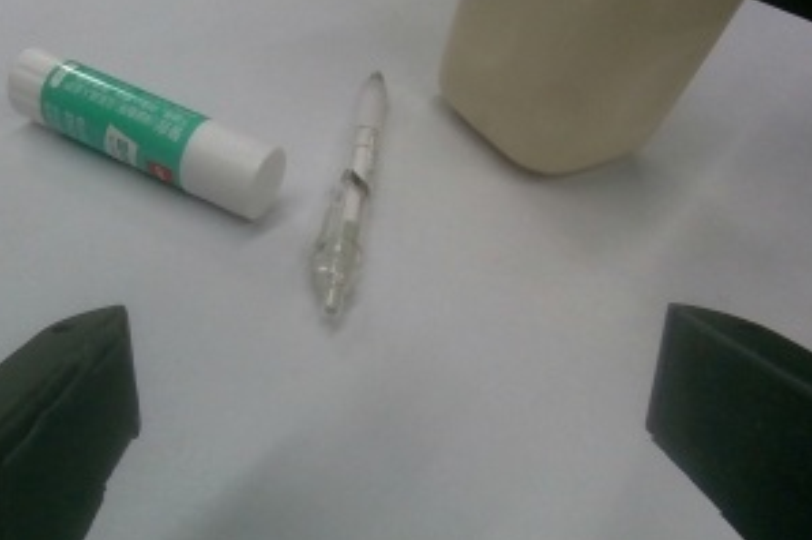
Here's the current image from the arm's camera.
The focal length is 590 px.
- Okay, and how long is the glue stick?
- approximately 99 millimeters
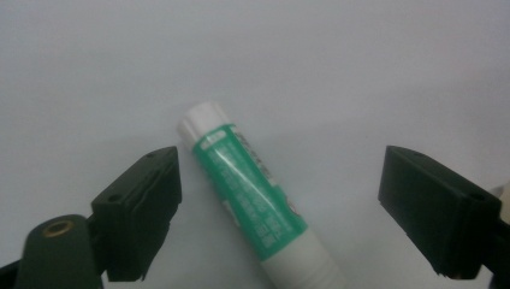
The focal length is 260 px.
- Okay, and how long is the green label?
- approximately 55 millimeters
